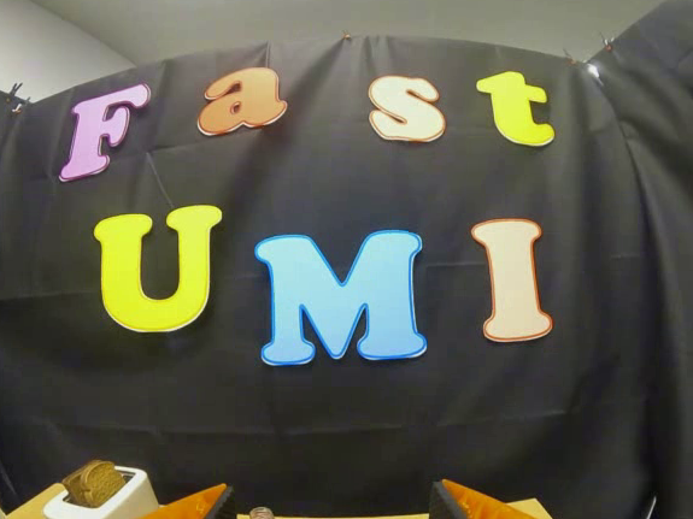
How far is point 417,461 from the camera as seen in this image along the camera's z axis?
70.4 centimetres

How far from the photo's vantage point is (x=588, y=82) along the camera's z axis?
3.069 ft

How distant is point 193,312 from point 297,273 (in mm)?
244

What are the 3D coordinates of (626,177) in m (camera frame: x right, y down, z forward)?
(0.744, -0.293, 0.826)

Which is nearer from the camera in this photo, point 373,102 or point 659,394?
point 659,394

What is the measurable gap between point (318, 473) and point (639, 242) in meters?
1.00

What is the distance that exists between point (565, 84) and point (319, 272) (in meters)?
1.01

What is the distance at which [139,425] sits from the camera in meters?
0.72

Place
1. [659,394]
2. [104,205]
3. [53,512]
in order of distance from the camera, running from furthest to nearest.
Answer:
[104,205] > [659,394] > [53,512]

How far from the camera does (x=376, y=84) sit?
945 mm

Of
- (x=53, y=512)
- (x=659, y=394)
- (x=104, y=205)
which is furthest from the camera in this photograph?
(x=104, y=205)

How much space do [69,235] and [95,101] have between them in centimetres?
46.7

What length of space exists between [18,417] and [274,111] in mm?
1102

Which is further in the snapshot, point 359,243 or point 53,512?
point 359,243

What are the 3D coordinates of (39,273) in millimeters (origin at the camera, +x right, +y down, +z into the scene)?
(-762, -2, 747)

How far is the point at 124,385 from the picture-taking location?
0.74 meters

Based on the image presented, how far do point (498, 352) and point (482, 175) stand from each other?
1.516ft

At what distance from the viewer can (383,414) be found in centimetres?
73.3

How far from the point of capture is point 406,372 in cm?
75.4

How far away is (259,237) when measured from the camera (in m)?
0.83

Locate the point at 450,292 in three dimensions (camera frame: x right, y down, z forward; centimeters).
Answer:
(21.8, 7.3, 79.3)

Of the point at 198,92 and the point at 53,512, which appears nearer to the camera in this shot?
the point at 53,512

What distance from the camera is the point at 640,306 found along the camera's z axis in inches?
29.19
